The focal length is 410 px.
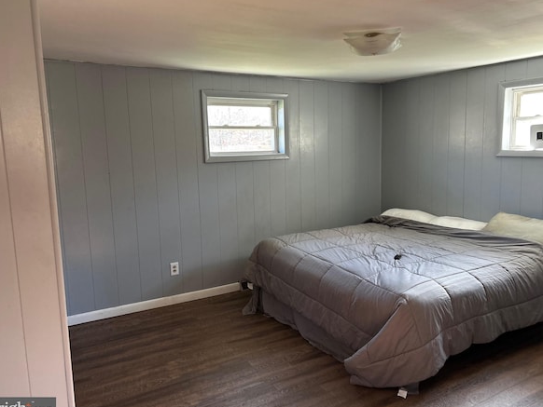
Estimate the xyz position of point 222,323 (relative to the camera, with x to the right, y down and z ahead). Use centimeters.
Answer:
(-40, 98, 335)

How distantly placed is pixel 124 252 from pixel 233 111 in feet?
5.51

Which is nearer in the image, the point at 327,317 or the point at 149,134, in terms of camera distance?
the point at 327,317

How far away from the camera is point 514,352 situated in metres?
2.74

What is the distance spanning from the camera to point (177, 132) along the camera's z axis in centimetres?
365

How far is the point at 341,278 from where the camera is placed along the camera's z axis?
2.69 meters

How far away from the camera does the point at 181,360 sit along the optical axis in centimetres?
279

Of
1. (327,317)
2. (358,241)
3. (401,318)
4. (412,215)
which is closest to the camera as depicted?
(401,318)

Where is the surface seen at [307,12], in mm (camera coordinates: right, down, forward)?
(181, -962, 2025)

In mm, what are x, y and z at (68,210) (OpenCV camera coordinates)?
(-1621, 59, 3290)

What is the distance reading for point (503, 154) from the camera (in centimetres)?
354

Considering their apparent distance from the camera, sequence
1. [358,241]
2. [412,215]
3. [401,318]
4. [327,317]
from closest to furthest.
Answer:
1. [401,318]
2. [327,317]
3. [358,241]
4. [412,215]

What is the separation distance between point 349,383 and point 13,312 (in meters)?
1.96

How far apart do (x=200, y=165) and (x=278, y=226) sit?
1067 mm

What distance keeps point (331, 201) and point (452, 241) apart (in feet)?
4.99

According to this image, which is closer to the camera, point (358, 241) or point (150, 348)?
point (150, 348)

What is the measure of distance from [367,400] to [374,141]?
3203 mm

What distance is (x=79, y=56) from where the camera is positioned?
3004mm

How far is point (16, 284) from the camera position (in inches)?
41.4

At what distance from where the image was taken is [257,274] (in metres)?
3.48

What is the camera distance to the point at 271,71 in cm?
371

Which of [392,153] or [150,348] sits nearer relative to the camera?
[150,348]

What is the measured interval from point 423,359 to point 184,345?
5.52 ft
